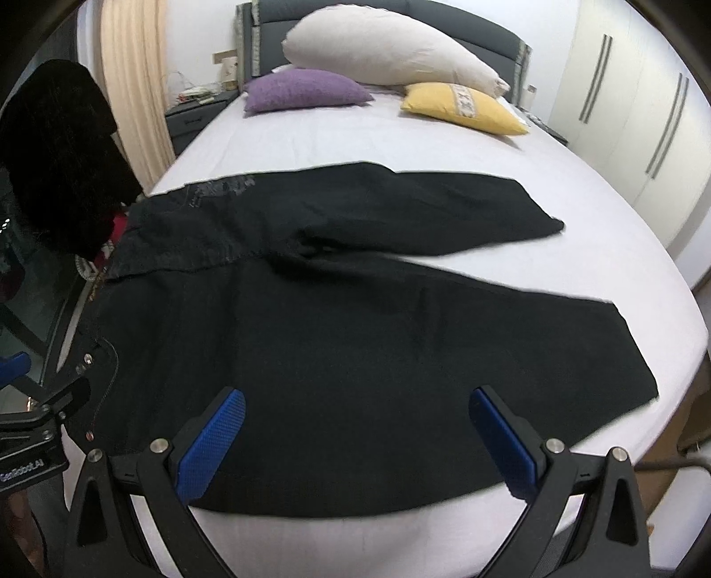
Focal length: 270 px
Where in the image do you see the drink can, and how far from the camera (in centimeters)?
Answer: No drink can in this image.
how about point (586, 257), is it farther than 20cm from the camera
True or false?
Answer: True.
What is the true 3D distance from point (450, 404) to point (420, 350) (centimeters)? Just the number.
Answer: 5.7
